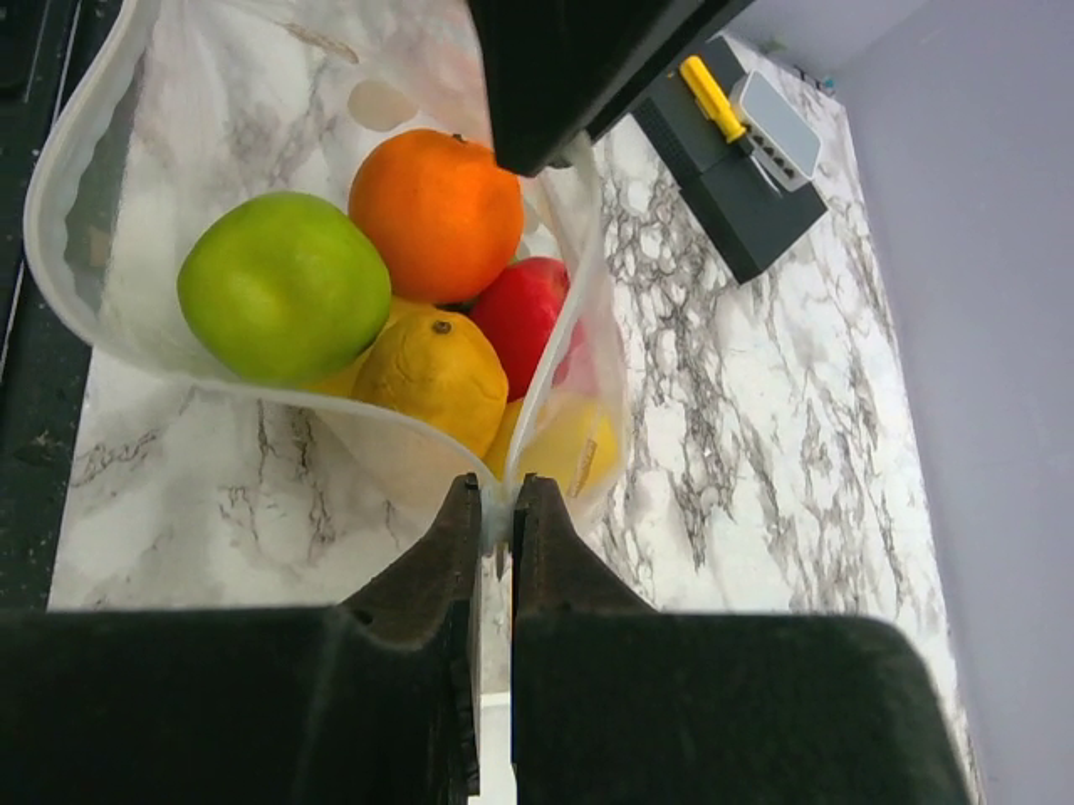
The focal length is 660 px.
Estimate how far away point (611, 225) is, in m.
0.517
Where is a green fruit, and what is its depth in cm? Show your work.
Position in the image: (286, 289)
Edges: (220, 218), (348, 362)
Apparent size = √((348 - 220)² + (362 - 218)²) = 193 px
Physical size ≈ 6.3 cm
Distance from the camera = focal length × physical size / apparent size = 660 × 6.3 / 193 = 21.5 cm
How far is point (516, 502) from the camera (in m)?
0.124
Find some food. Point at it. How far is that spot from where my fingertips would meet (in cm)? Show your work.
Where the fingertips would meet: at (516, 493), depth ≈ 14.9 cm
Food: at (433, 202), depth ≈ 25.0 cm
Ahead = object depth - fingertip depth = 25.0 - 14.9 = 10.1 cm
Right of the fingertips ≈ -3.5 cm
Down from the fingertips ≈ -9.8 cm
Straight-line distance = √(ahead² + right² + down²) = √(10.1² + (-3.5)² + (-9.8)²) = 14.5 cm
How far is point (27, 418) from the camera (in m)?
0.287
